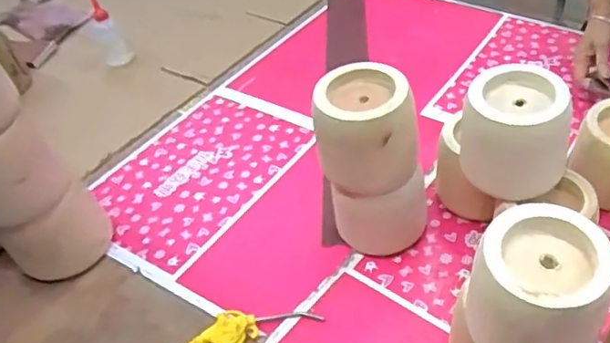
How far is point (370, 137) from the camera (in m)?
0.73
